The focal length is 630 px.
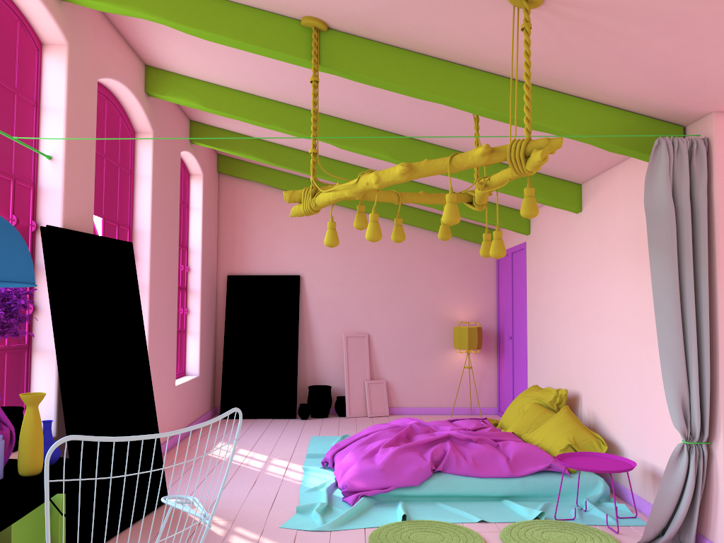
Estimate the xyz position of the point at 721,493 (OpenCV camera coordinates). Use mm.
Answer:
(2302, 1377, 4014)

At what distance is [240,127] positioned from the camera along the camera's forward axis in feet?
26.0

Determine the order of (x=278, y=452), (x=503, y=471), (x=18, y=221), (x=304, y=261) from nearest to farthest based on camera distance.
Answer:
1. (x=18, y=221)
2. (x=503, y=471)
3. (x=278, y=452)
4. (x=304, y=261)

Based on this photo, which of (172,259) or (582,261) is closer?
(582,261)

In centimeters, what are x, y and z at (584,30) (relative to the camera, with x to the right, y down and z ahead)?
(127, -142, 358)

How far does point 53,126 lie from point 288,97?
7.58 feet

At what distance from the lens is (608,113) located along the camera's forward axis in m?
4.45

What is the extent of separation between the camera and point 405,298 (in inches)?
396

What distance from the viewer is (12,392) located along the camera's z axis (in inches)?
170

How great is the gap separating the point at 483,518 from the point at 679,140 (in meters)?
3.11

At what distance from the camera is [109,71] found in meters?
5.45

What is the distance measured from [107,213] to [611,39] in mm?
4622

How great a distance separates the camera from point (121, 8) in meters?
4.42

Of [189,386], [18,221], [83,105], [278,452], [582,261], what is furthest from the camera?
[189,386]

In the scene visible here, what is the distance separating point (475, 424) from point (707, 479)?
9.44 ft

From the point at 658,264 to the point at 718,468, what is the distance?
1.37 meters

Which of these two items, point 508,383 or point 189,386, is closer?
point 189,386

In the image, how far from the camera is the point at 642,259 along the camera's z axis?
511 centimetres

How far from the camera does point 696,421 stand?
4.08 m

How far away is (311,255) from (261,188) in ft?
4.45

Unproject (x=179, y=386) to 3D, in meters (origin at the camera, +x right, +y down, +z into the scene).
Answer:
(-2.27, 1.34, 7.79)

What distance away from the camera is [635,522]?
4823mm

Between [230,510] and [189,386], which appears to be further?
[189,386]
